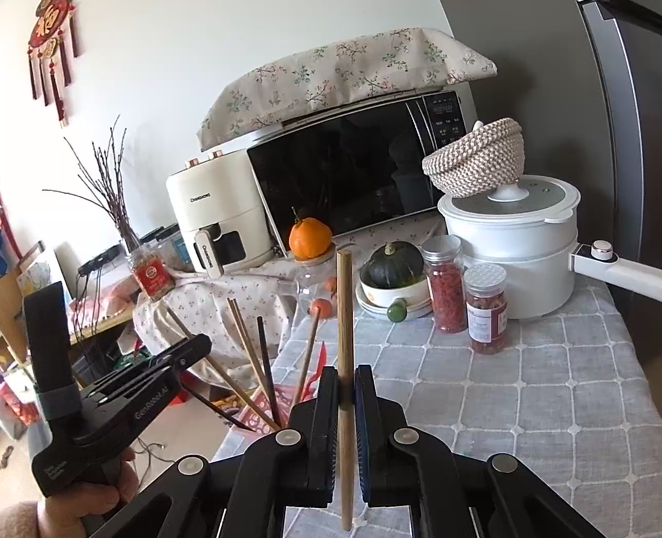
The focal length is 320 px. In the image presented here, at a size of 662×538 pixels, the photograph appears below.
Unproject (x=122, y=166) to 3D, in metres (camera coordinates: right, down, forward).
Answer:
(-0.731, -0.372, 0.894)

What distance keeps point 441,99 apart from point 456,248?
1.141ft

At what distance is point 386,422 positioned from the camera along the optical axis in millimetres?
84

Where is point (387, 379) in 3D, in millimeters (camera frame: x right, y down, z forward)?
(80, 159, 433)

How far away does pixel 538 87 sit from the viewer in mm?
480

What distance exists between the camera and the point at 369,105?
562 millimetres

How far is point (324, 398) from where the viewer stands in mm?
94

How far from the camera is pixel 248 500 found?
52 millimetres

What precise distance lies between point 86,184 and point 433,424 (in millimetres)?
1278

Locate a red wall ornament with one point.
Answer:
(51, 30)

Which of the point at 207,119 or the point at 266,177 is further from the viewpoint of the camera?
the point at 266,177

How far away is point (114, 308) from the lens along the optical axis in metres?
0.846

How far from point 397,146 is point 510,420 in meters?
0.528

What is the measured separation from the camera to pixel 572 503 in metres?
0.172

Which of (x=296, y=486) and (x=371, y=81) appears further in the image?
(x=371, y=81)

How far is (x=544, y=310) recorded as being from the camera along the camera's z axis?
40.2cm

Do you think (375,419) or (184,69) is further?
(184,69)

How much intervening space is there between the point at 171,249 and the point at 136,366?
2.281 ft
